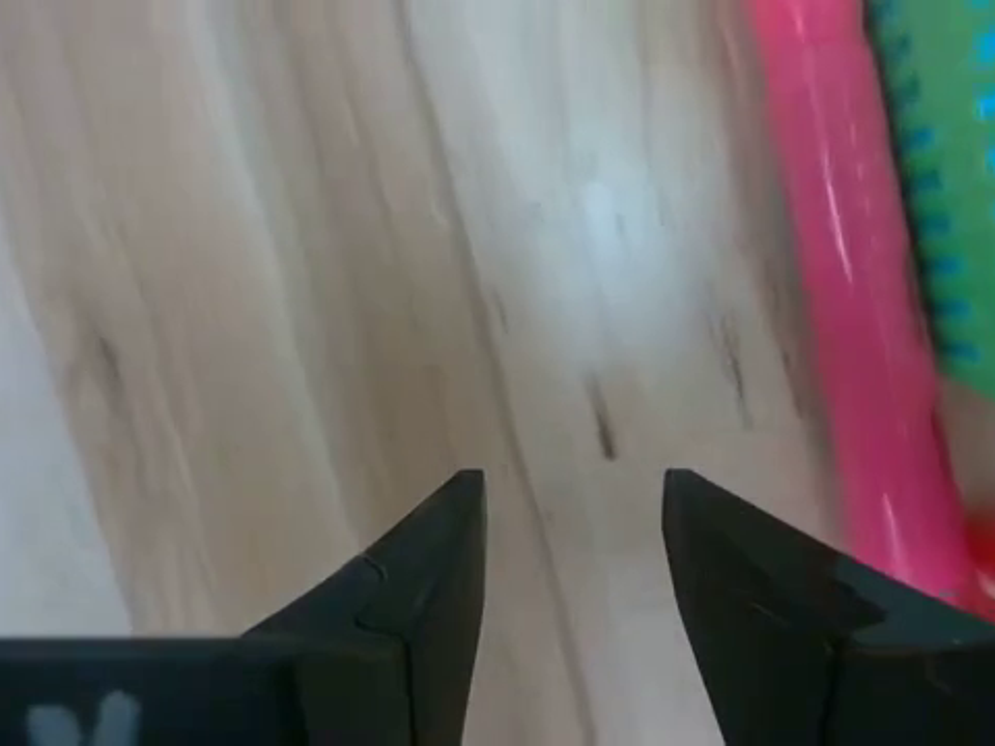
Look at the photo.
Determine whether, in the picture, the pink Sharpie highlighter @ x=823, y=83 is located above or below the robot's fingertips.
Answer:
In the picture, the pink Sharpie highlighter @ x=823, y=83 is above the robot's fingertips.
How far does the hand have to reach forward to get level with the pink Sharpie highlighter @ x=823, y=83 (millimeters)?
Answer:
About 18 mm along the axis.
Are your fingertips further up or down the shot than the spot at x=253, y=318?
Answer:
The fingertips are further down in the shot.
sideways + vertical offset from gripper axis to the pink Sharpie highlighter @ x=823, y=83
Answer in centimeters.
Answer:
Go 3.8 cm to the right and 6.2 cm up.
